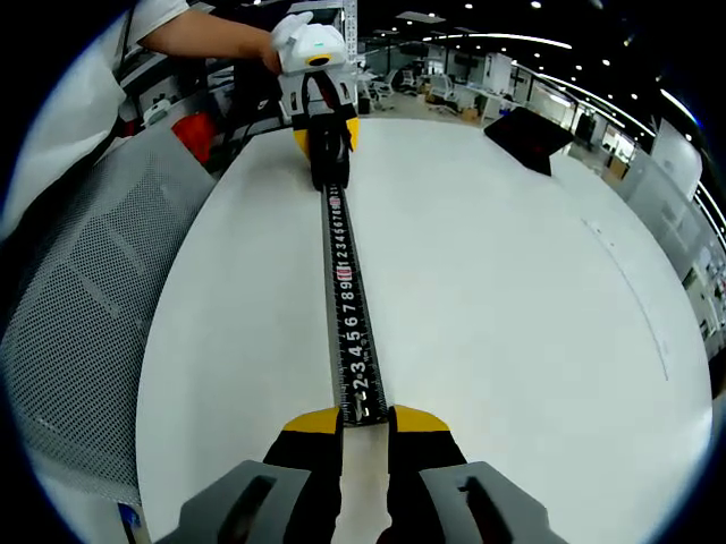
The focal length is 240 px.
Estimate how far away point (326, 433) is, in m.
0.078
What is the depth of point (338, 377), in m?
0.129
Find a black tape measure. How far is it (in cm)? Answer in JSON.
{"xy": [361, 399], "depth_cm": 11.4}
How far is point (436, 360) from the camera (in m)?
0.142
